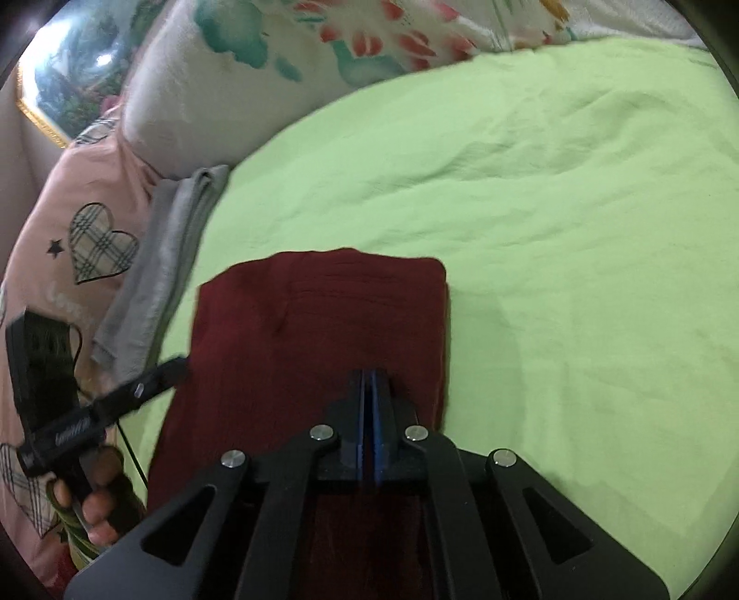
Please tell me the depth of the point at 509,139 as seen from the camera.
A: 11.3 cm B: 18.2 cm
B: 18.2 cm
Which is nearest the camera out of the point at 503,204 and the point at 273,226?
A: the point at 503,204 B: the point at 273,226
A: the point at 503,204
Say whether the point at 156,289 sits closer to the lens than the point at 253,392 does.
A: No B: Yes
A: No
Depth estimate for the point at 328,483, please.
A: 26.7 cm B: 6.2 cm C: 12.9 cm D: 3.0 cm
B: 6.2 cm
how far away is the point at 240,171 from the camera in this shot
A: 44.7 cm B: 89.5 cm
A: 44.7 cm
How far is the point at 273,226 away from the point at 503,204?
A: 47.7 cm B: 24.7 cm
B: 24.7 cm
